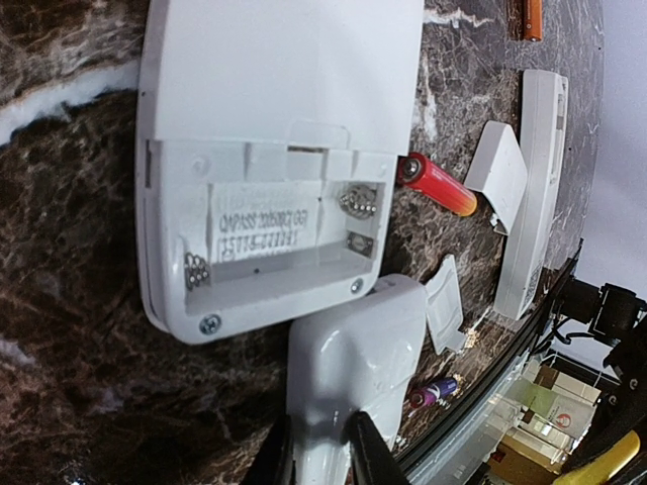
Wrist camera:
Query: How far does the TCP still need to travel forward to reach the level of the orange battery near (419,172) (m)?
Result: 0.03 m
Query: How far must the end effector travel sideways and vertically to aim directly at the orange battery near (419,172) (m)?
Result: 0.03 m to the right, then 0.07 m up
